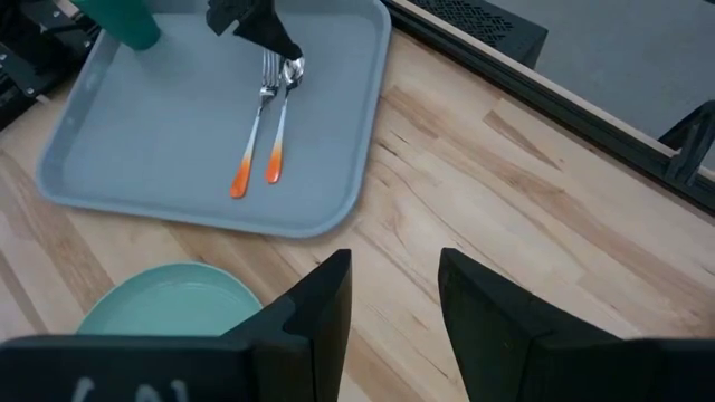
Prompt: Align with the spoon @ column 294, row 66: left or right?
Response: Left.

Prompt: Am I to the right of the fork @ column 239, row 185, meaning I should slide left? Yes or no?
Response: Yes.

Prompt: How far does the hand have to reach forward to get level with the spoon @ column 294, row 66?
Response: 42.5cm.

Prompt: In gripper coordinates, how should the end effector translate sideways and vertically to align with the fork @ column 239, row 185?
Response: Left: 16.2cm, down: 8.2cm.

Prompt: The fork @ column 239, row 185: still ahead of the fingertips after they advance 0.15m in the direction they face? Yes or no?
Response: Yes.

